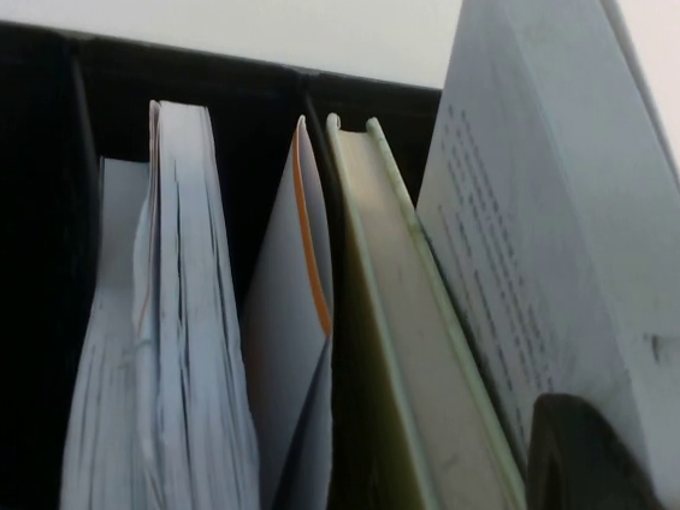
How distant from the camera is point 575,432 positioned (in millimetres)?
96

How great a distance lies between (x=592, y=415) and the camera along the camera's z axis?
10.1 centimetres

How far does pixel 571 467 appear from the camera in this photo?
0.087 meters

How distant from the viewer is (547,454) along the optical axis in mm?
101

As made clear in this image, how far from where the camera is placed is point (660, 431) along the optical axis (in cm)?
9.1
